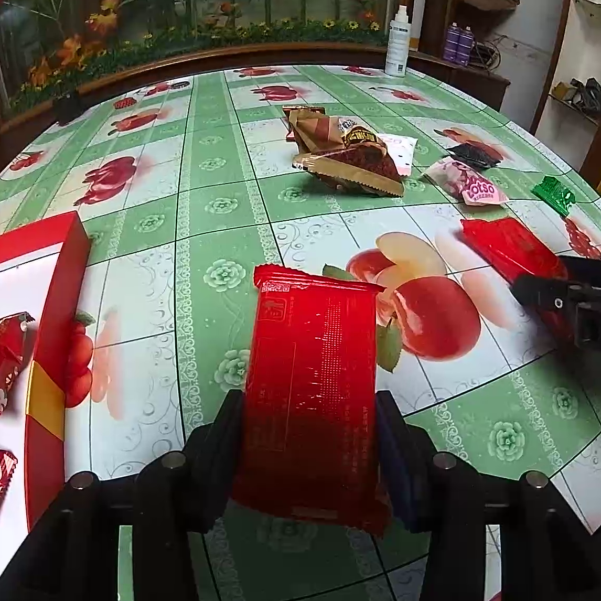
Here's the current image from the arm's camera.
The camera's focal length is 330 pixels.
Q1. Turn this photo 90° to the right: does the plain-backed red packet at (308, 452) end up above or below the pink packet at (460, 180)?
A1. above

Q2. Suppose a laser rangefinder on the camera measures both. Which reflection returns sooner, the pink packet at (460, 180) or the plain-backed red packet at (308, 452)?
A2. the plain-backed red packet

Q3. If you stuck a marker halfway between the plain-backed red packet at (308, 452) and the pink packet at (460, 180), which side of the marker would the plain-backed red packet at (308, 452) be on, right or left?
A3. left

Q4. If this scene were split into depth-ordered layers for compositing, would the layer for the pink packet at (460, 180) sit below the layer for the plain-backed red packet at (308, 452)?
A4. yes

